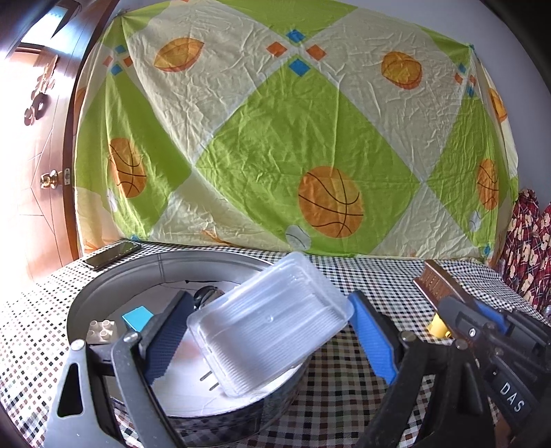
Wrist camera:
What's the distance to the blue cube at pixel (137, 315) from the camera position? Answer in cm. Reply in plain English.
The distance from the camera to the blue cube at pixel (137, 315) is 18.8 cm.

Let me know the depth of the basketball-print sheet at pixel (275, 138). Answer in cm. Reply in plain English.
From the viewpoint of this photo, the basketball-print sheet at pixel (275, 138) is 40.2 cm away.

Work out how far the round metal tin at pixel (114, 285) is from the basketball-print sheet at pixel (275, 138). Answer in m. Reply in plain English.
The round metal tin at pixel (114, 285) and the basketball-print sheet at pixel (275, 138) are 0.394 m apart.

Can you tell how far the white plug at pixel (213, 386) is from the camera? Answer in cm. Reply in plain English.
The distance between the lens and the white plug at pixel (213, 386) is 15.3 cm.

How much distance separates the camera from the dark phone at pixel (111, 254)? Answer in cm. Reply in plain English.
From the lens, the dark phone at pixel (111, 254) is about 39.6 cm away.

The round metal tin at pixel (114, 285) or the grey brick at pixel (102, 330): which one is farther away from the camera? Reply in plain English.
Given the round metal tin at pixel (114, 285) and the grey brick at pixel (102, 330), the farther one from the lens is the round metal tin.

